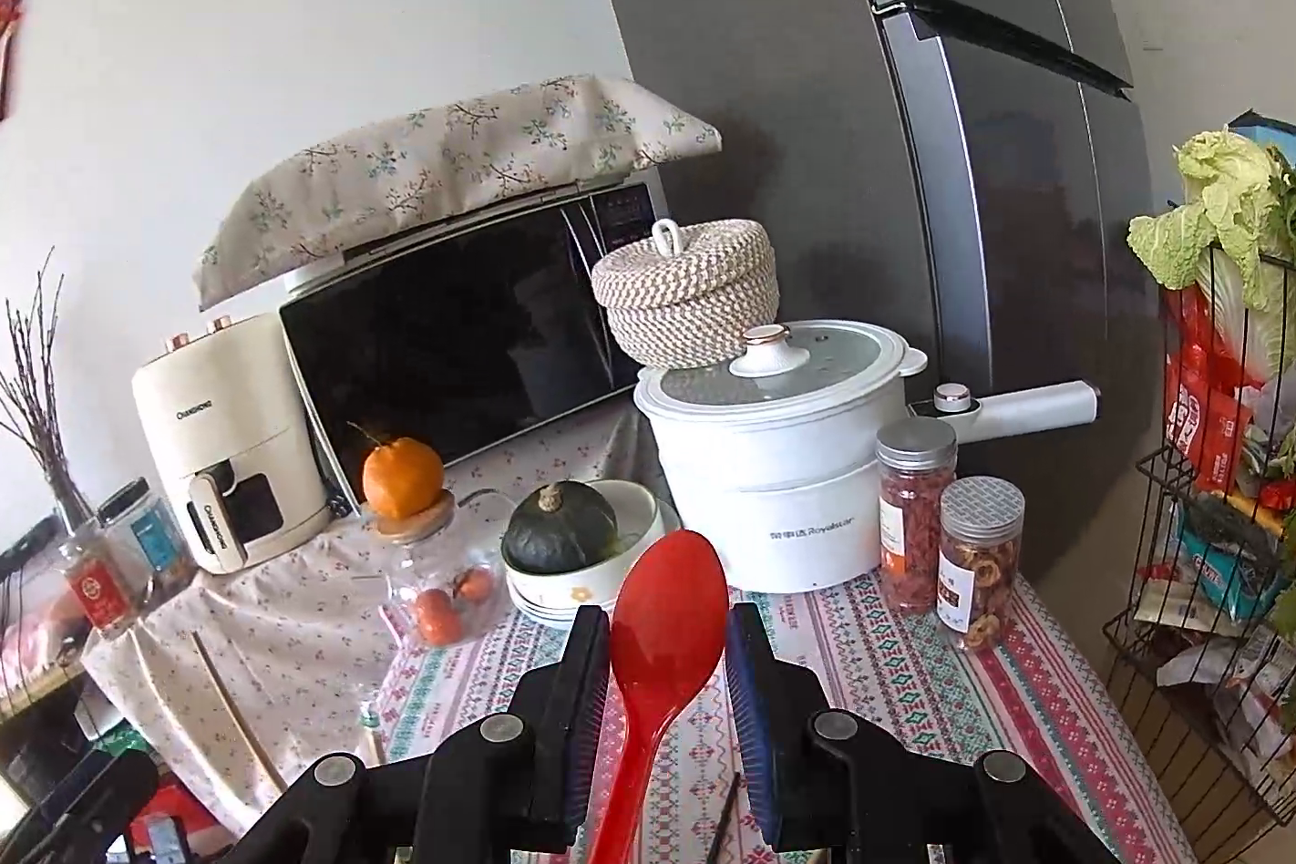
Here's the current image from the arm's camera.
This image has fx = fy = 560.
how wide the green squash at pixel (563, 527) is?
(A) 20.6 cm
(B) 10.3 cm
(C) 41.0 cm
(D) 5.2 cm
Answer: B
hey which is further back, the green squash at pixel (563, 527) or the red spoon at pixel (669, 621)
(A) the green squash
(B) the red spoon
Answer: A
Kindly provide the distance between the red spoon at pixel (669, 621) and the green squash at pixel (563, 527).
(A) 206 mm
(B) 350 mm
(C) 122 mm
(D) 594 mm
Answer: B
